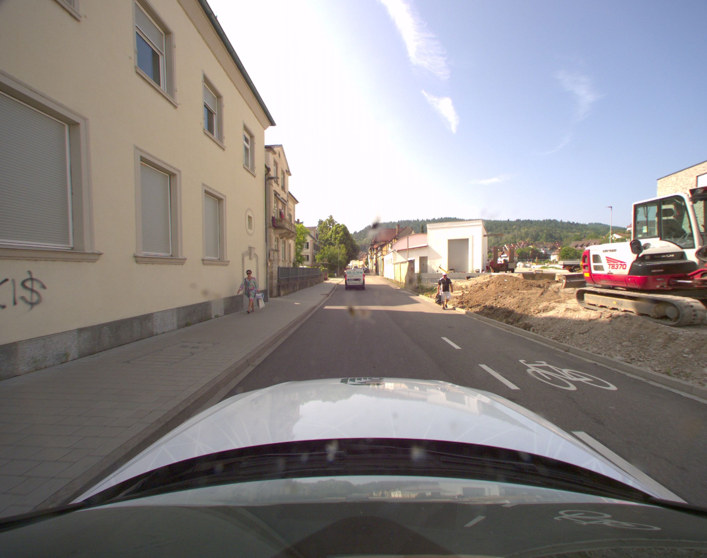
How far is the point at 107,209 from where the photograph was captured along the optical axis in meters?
5.01

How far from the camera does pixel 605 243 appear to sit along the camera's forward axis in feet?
20.7

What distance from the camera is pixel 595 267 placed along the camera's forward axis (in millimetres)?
6496

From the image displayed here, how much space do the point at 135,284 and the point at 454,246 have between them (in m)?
30.4

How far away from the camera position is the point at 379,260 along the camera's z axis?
65.3 metres

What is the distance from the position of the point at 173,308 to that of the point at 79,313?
7.52 ft

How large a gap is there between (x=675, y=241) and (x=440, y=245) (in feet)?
86.0

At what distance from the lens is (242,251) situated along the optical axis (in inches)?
428

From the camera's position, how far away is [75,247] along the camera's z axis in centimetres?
462

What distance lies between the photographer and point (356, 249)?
70745 mm

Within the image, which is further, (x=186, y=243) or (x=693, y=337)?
(x=186, y=243)

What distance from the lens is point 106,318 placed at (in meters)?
5.01

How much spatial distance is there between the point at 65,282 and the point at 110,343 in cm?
138

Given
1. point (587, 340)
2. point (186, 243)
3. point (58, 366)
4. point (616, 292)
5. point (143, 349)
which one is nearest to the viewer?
point (58, 366)

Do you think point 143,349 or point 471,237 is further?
point 471,237

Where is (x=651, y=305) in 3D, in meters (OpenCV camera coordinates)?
(5.74, 0.53, 5.18)

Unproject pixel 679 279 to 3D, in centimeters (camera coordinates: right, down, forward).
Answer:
(650, 3, 535)

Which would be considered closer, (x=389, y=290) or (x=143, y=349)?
(x=143, y=349)

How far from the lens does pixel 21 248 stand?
151 inches

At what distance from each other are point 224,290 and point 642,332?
434 inches

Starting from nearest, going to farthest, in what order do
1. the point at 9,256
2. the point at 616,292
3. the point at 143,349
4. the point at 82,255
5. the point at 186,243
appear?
the point at 9,256
the point at 82,255
the point at 143,349
the point at 616,292
the point at 186,243

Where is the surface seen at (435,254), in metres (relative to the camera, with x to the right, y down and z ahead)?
(9.25, -2.75, 31.81)

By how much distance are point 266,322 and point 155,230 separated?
12.1ft
